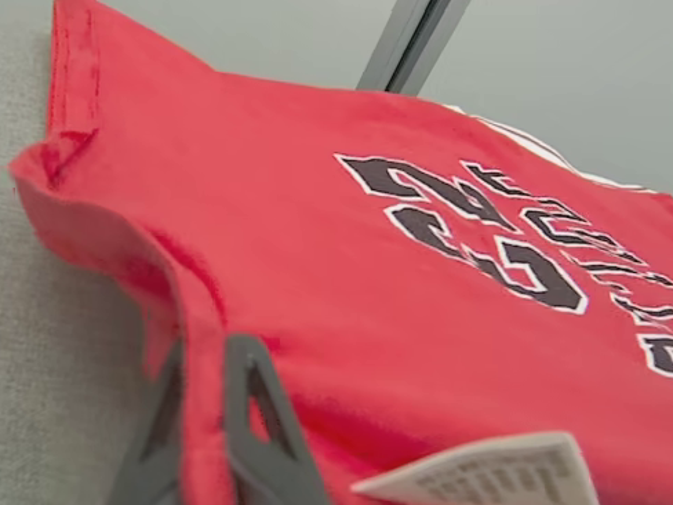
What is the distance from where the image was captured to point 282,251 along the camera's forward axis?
204 mm

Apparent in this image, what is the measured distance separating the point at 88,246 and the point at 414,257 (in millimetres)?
123

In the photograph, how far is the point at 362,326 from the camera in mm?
176

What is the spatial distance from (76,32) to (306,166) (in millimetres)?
120

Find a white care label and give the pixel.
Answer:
(484, 478)

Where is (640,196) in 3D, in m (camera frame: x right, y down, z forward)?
(0.183, -0.033, 0.444)

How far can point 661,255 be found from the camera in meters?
0.364

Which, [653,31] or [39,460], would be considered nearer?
[39,460]

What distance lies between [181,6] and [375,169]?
40.8 centimetres

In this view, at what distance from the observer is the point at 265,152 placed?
27.4cm

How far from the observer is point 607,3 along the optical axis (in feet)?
2.293

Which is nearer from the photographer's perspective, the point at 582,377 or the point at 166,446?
the point at 166,446

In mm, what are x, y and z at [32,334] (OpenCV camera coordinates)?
(-76, 20, 161)

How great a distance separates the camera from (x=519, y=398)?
0.587 ft

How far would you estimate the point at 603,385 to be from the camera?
215 millimetres

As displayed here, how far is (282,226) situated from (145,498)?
0.155 meters

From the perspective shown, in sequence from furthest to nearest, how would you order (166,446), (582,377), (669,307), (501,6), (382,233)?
(501,6) → (669,307) → (382,233) → (582,377) → (166,446)

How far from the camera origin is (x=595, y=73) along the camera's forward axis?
0.741 metres
